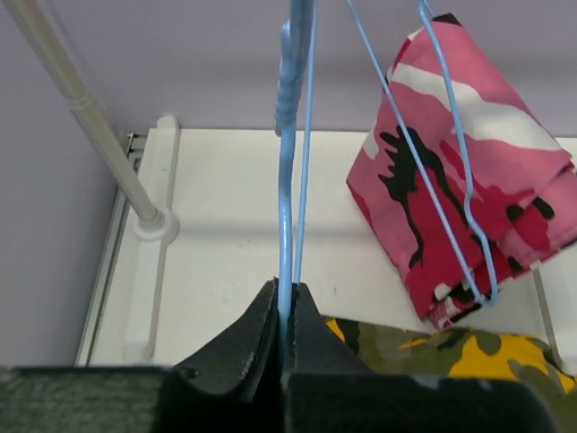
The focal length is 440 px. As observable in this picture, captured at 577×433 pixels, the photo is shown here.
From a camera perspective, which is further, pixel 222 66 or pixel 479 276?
pixel 222 66

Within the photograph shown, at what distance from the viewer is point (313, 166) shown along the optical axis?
2.210ft

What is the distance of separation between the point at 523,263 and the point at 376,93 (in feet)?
1.125

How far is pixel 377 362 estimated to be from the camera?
511mm

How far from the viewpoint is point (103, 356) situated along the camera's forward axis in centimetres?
54.6

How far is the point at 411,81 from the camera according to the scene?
1.447ft

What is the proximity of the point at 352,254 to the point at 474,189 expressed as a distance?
22.4 centimetres

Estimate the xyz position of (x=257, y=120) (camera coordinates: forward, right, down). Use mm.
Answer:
(697, -48, -149)

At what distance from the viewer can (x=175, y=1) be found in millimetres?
536

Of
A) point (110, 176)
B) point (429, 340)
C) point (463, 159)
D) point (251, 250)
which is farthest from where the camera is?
point (110, 176)

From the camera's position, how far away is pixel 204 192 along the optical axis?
2.158 feet

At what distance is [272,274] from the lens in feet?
1.935

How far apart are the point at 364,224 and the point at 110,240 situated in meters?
0.362

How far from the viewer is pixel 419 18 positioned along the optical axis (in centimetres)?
52.8

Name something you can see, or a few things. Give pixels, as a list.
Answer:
- light-blue hanger (286, 164)

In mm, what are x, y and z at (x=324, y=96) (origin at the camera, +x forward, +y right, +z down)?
(647, 52, -173)

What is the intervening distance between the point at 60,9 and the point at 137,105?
0.163 m
